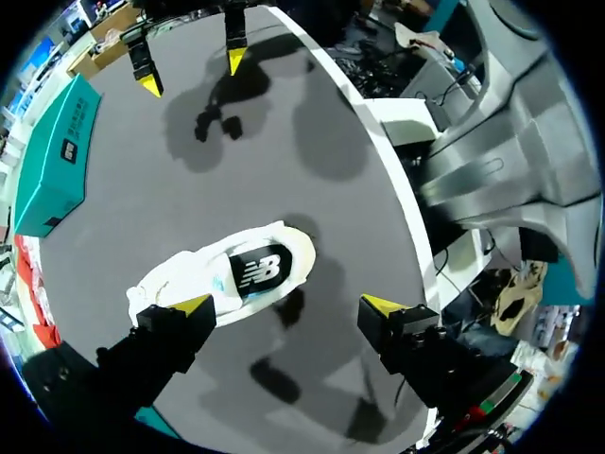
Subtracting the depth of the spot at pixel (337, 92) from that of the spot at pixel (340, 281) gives -51 mm.
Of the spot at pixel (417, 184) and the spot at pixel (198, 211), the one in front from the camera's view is the spot at pixel (198, 211).
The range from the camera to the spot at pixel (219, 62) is 329 mm.
